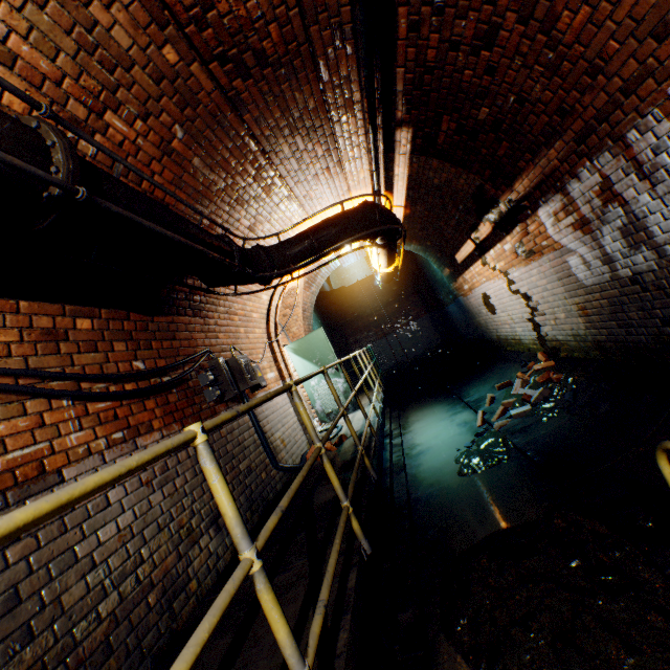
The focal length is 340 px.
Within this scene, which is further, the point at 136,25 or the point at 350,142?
the point at 350,142

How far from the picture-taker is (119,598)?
6.88 feet

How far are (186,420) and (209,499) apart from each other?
2.62 ft

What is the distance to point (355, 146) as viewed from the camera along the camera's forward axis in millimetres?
4641

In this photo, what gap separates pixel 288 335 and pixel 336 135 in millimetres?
5201

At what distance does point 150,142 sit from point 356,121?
2450 mm

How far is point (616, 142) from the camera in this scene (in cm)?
270

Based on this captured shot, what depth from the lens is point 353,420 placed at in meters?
6.89

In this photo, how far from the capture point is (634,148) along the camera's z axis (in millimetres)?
2582

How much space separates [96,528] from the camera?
2.15 metres

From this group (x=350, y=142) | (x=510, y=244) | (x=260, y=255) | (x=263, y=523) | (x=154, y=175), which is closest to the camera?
(x=154, y=175)

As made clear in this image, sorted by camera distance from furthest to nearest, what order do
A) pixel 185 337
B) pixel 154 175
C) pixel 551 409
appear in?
pixel 551 409 > pixel 185 337 > pixel 154 175

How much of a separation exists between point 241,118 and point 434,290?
10748 millimetres

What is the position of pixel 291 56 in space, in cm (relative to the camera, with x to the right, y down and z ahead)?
(-37, -239, 287)

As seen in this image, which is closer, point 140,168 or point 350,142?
point 140,168

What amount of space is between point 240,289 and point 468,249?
470 centimetres

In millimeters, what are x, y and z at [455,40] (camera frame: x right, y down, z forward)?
(1043, -2541, 2889)

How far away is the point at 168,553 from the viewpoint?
2549 millimetres

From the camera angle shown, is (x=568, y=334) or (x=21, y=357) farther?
(x=568, y=334)

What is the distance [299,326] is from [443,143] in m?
5.33

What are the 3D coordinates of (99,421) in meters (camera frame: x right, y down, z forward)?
(-1.74, 0.64, 2.48)

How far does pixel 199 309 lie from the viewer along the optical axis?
4.23 metres

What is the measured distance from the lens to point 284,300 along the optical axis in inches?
320
